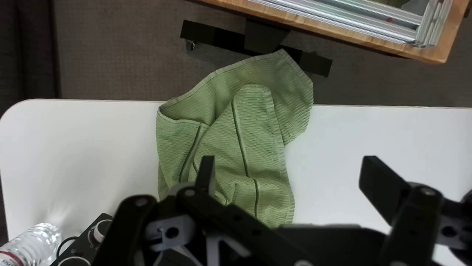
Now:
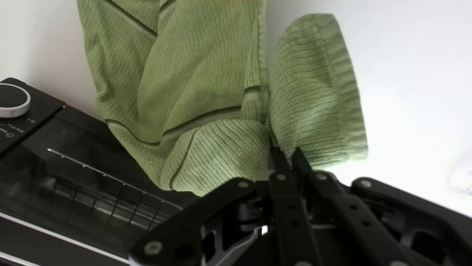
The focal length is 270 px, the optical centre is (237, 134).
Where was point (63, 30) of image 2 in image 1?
[144, 183]
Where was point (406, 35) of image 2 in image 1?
[353, 189]
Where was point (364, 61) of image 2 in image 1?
[332, 203]
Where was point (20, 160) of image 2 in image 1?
out of view
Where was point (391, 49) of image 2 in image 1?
[346, 196]
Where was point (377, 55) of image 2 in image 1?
[339, 199]
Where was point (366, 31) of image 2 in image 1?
[331, 186]
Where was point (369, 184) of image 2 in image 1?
on the gripper
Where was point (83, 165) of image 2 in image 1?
out of view
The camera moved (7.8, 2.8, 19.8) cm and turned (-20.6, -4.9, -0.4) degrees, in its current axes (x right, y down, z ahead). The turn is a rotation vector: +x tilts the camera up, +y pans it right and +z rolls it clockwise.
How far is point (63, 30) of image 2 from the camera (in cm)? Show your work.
Same point in image 1: (144, 183)
Lens distortion: small
Corrected for the turn = (144, 183) rotated by (20.6, 4.9, 0.4) degrees = (169, 84)
Disparity in x = 169 - 63 = 106 px
Pixels from centre = 169 - 237 = -68 px
Depth = (focal length × move right - pixels from centre × move ahead) / disparity = (270 × 7.8 - (-68) × 19.8) / 106 = (2106 - (-1346.4)) / 106 = 3452.4 / 106 = 32.6 cm
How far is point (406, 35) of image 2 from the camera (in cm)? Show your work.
Same point in image 1: (353, 189)
Lens distortion: small
Corrected for the turn = (353, 189) rotated by (20.6, 4.9, 0.4) degrees = (380, 92)
Disparity in y = 92 - 35 = 57 px
Pixels from centre = 92 - 134 = -42 px
Depth = (focal length × move down - pixels from centre × move ahead) / disparity = (270 × 2.8 - (-42) × 19.8) / 57 = (756 - (-831.6)) / 57 = 1587.6 / 57 = 27.9 cm
